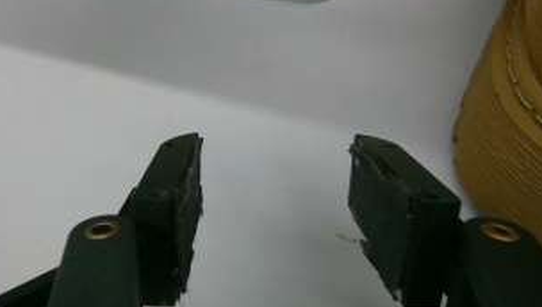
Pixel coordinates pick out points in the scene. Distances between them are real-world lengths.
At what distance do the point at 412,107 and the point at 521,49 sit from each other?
0.053m

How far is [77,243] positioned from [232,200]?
3.80 inches

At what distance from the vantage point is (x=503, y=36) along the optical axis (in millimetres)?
139

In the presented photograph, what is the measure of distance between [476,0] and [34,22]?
257mm

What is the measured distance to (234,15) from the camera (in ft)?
0.710

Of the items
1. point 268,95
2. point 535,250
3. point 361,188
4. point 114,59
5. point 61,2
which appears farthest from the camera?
point 61,2

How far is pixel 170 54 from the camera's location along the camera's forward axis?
205mm

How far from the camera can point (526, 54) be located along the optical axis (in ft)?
0.408

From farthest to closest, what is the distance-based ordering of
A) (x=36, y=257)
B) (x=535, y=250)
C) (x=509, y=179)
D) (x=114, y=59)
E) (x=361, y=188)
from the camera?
(x=114, y=59) → (x=36, y=257) → (x=509, y=179) → (x=361, y=188) → (x=535, y=250)

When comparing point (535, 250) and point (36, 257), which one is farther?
point (36, 257)

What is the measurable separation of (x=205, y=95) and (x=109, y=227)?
12.6 centimetres

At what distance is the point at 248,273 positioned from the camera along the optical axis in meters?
0.144

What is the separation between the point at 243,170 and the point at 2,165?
11.8 centimetres

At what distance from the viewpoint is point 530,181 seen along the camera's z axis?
122 millimetres

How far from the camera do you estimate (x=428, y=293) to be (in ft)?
0.260

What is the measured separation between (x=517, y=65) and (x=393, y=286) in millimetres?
87

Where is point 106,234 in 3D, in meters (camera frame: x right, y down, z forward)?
(-0.029, 0.014, 0.067)

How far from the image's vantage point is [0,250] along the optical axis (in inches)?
6.08

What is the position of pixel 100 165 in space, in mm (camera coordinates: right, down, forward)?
(-78, 5, 172)

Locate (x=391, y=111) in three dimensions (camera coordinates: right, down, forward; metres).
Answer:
(0.053, -0.019, 0.176)

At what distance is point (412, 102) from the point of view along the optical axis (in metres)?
0.177

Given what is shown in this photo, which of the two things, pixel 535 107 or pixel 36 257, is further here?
pixel 36 257

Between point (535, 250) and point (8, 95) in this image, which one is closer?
point (535, 250)
